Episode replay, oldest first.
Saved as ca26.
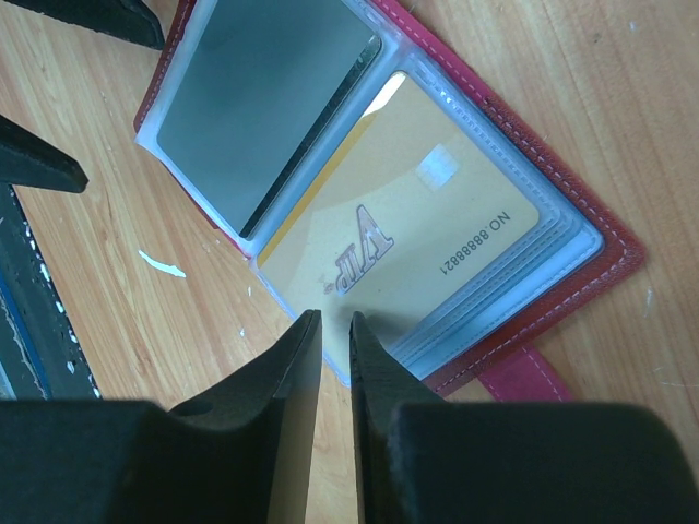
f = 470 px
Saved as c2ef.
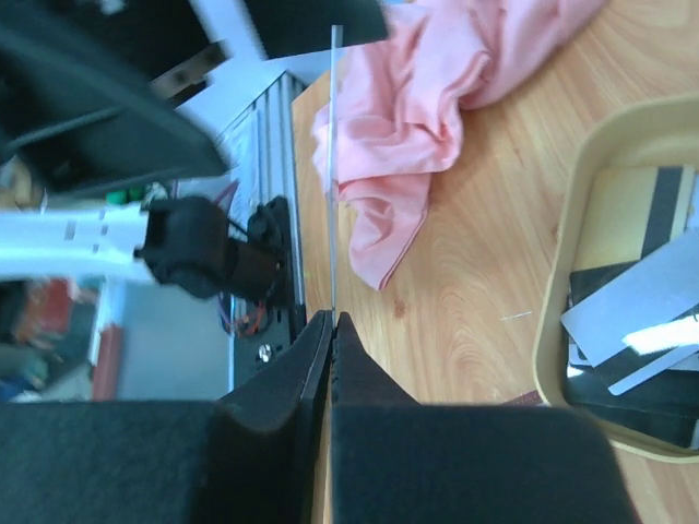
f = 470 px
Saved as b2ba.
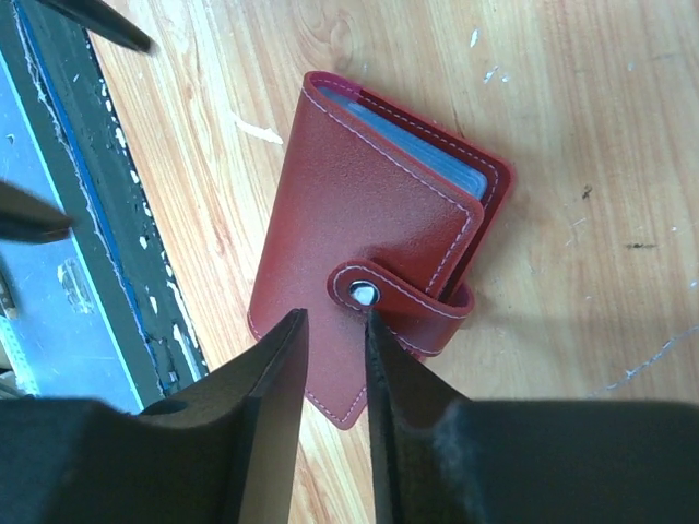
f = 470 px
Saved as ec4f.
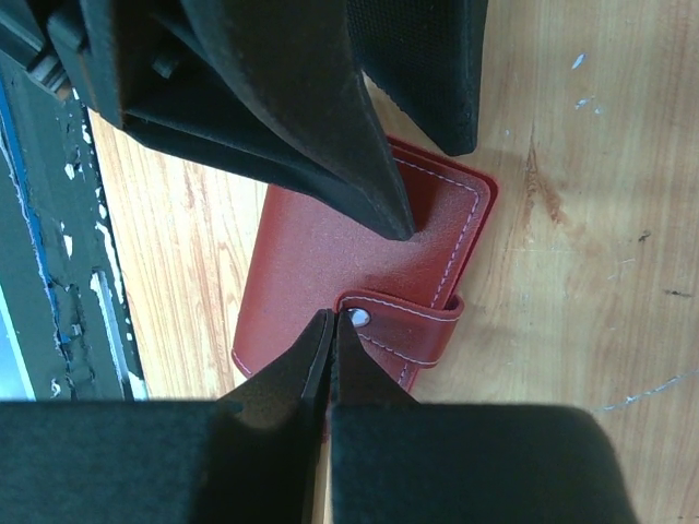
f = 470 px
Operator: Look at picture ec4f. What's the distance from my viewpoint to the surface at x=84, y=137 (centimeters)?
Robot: 22.9 cm
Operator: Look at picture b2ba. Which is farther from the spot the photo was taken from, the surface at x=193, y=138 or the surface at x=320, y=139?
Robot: the surface at x=193, y=138
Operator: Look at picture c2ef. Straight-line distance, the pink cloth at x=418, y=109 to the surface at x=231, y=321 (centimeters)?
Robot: 33.0 cm
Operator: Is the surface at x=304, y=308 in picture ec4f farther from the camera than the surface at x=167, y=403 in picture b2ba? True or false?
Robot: true
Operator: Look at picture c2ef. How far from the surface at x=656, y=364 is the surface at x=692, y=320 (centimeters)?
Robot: 2.9 cm
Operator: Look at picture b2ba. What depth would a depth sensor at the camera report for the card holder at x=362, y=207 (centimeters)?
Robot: 13.9 cm
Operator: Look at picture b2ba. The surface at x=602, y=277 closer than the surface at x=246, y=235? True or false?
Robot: true
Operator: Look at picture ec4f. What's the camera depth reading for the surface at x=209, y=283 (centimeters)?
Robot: 21.8 cm
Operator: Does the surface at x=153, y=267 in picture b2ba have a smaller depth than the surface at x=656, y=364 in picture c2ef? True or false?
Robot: false
